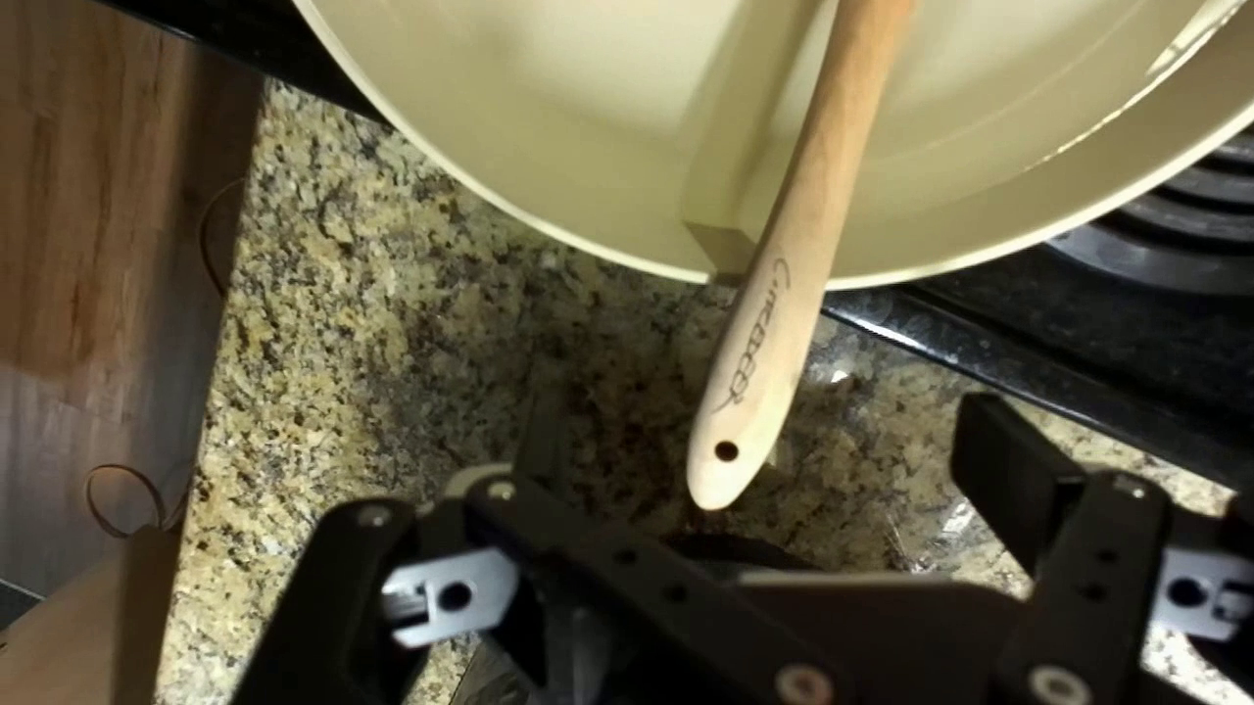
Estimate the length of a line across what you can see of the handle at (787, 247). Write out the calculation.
True span ≈ 1.7 cm
Edge pixels: (762, 239), (831, 262)
Apparent span = √((831 − 762)² + (262 − 239)²) = 73 px
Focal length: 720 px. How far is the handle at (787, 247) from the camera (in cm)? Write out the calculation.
Depth = focal length × true span ÷ apparent span = 720 × 1.7 ÷ 73 = 16.8 cm
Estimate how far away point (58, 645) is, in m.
1.18
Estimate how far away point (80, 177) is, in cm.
131.0
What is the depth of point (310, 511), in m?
0.40
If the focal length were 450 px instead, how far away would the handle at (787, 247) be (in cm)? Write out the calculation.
Depth = focal length × true span ÷ apparent span = 450 × 1.7 ÷ 73 = 10.5 cm
